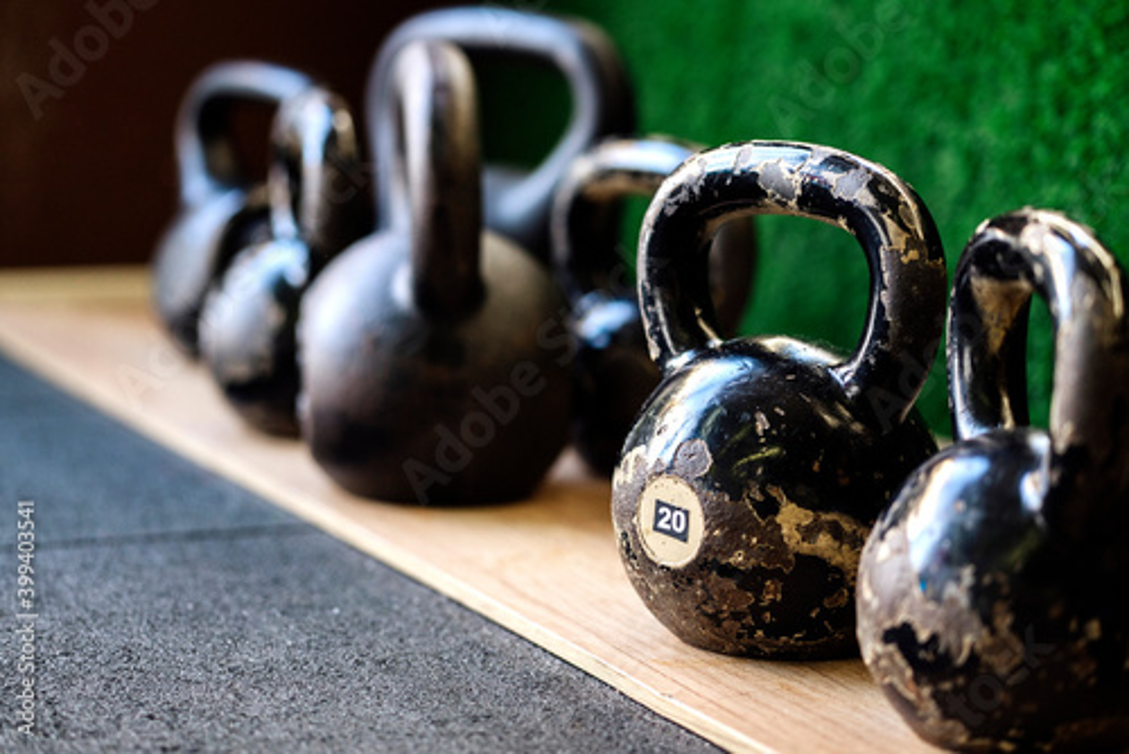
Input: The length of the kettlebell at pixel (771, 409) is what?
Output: approximately 0.27 m
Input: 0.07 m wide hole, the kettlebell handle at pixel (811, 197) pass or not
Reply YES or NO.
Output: NO
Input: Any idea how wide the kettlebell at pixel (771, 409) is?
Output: approximately 0.15 m
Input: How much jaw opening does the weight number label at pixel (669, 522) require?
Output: approximately 0.05 m
